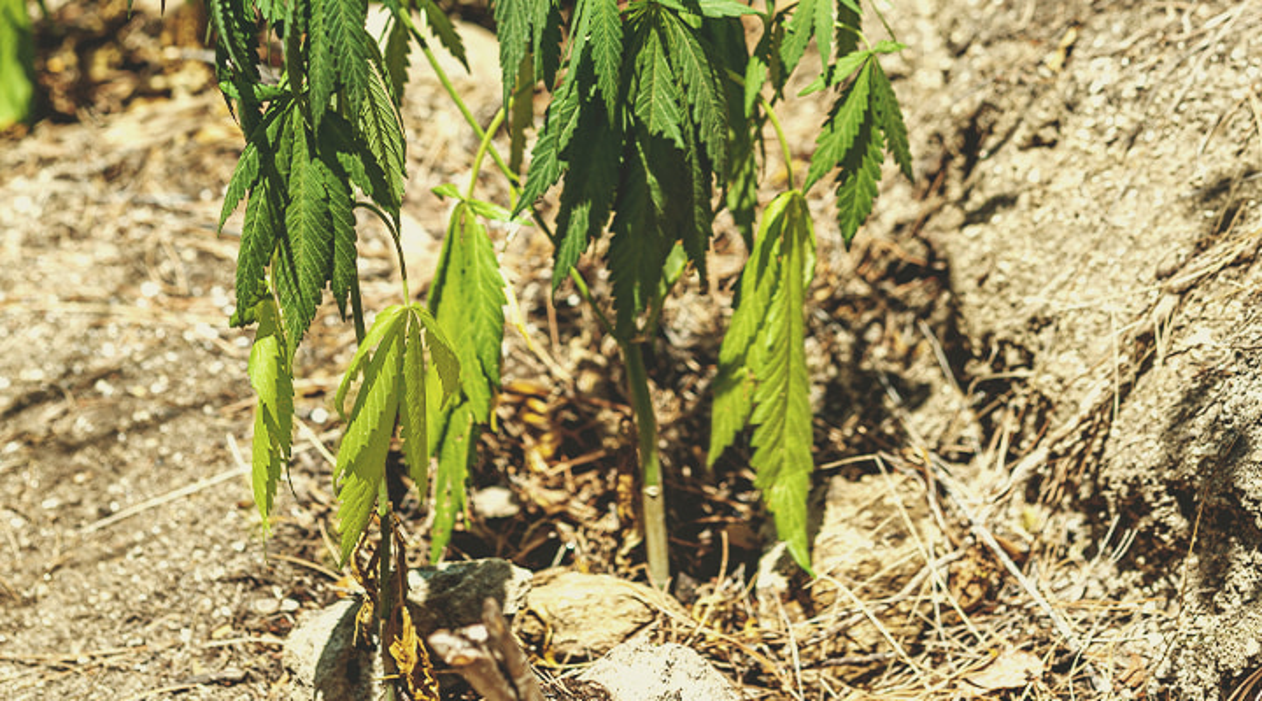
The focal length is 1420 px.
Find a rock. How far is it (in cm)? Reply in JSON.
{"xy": [588, 612], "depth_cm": 48.6}
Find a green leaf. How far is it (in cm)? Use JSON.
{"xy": [786, 388], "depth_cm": 46.8}
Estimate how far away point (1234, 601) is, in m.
0.435
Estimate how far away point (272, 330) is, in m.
0.395
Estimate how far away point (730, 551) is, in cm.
55.1
